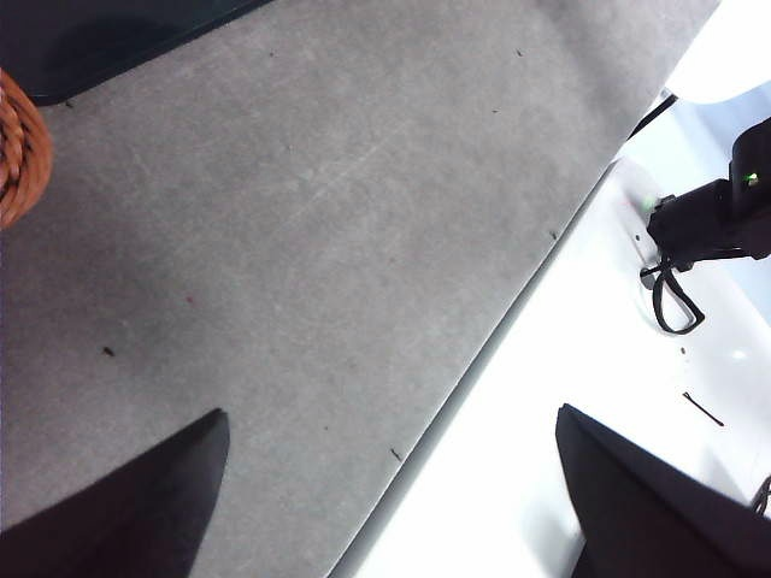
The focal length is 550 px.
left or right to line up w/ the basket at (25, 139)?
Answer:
To reach the basket at (25, 139), the hand has to go left.
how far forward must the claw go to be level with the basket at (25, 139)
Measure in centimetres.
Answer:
Looking down the gripper's axis, the fingertips are behind the basket at (25, 139) by 9.9 cm.
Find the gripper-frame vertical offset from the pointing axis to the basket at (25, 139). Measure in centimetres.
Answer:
Seen from the wrist camera, the basket at (25, 139) sits off the gripper axis vertically, at 5.3 cm up.
